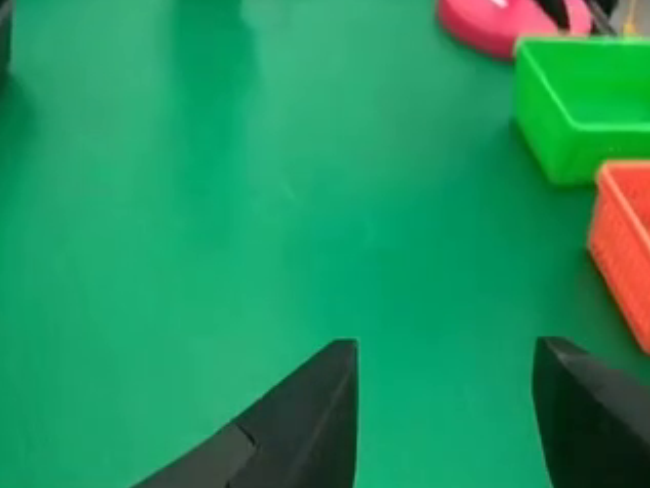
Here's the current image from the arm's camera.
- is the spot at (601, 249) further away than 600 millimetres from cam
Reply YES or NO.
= NO.
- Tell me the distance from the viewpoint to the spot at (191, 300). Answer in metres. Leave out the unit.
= 0.369
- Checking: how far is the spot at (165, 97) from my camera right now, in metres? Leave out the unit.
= 0.488
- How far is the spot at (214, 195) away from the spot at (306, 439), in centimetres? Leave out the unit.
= 36.7
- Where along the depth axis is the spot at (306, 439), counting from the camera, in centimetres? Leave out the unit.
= 6.9
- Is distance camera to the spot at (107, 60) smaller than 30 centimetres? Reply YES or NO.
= NO.
